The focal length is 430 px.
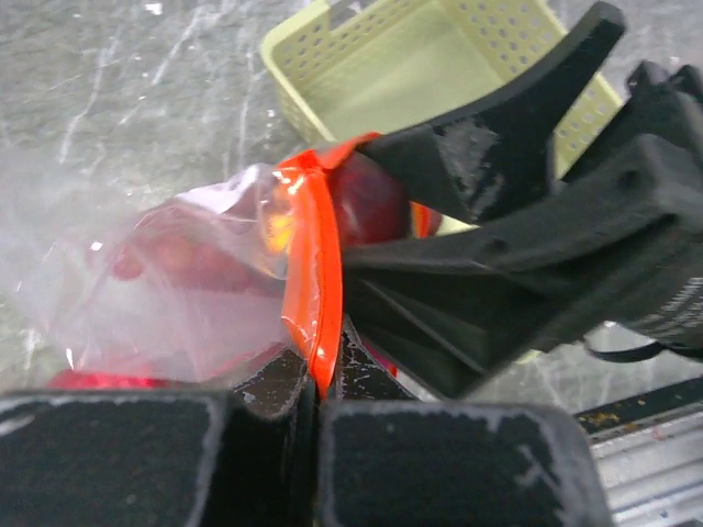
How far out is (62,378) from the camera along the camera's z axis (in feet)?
1.073

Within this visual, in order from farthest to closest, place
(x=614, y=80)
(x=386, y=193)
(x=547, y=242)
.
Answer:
(x=614, y=80), (x=386, y=193), (x=547, y=242)

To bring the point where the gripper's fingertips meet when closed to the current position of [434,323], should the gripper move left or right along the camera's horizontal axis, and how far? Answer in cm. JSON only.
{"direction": "right", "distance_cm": 2.6}

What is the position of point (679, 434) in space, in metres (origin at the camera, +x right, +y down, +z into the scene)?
(0.314, 0.160, 0.406)

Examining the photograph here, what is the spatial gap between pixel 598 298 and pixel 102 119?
391 millimetres

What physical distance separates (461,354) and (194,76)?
347 millimetres

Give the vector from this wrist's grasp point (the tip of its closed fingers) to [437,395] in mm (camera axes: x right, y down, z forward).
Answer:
(29, 27, 2)

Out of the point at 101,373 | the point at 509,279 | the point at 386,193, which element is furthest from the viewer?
the point at 101,373

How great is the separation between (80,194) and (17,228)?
0.054m

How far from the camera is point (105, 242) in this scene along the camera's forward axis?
0.341 metres

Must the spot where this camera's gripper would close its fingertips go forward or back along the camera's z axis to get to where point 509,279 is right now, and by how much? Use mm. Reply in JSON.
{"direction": "back", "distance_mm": 26}

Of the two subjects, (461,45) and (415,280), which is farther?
(461,45)

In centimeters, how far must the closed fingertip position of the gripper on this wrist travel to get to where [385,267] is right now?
2.6

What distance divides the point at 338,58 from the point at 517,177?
0.255m

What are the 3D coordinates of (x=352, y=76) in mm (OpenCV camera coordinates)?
(1, -173, 389)

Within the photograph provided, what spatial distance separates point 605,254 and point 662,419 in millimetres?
423

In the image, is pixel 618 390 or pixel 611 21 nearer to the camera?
pixel 611 21

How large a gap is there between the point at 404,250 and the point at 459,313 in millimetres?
28

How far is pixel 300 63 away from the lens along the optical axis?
338 millimetres

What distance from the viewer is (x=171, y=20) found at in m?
0.372

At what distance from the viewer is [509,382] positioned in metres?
0.385

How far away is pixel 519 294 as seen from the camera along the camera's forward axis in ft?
0.415

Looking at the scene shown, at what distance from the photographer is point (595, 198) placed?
0.096 metres

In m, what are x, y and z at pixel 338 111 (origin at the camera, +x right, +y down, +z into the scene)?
(-0.010, -0.139, 0.384)

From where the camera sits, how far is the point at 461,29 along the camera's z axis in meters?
0.408

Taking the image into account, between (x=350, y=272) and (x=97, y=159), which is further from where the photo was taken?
(x=97, y=159)

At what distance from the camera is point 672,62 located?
0.446 meters
